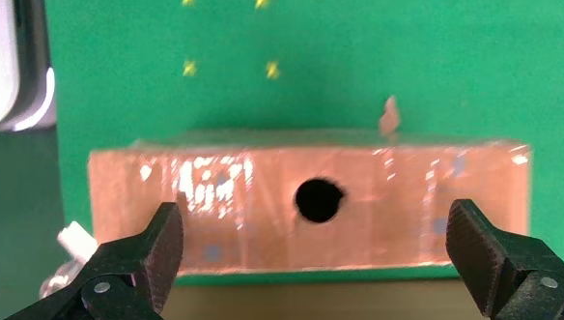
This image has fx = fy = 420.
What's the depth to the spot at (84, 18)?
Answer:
16.0 inches
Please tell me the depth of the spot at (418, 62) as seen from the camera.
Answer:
16.2 inches
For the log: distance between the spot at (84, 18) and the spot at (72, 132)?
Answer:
4.3 inches
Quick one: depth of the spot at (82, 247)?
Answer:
16.7 inches
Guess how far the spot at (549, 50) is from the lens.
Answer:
16.2 inches
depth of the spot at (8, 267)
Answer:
17.9 inches
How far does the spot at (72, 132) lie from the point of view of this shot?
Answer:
16.4 inches
